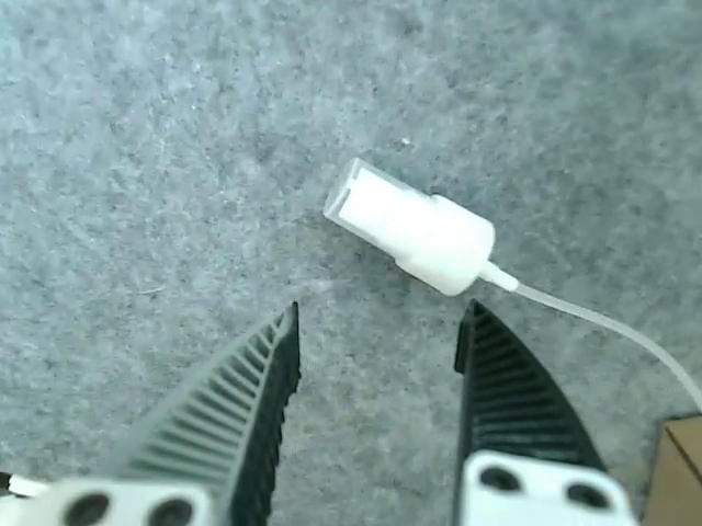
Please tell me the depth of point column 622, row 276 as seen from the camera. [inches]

It's roughly 6 in from the lens.

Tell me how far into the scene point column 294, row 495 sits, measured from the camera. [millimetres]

198 mm or so.

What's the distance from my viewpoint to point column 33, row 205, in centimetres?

It's roughly 14 cm from the lens.

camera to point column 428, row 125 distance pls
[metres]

It's 0.14 m away.

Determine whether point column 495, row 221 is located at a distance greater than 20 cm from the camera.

no

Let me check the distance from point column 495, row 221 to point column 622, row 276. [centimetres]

5 cm

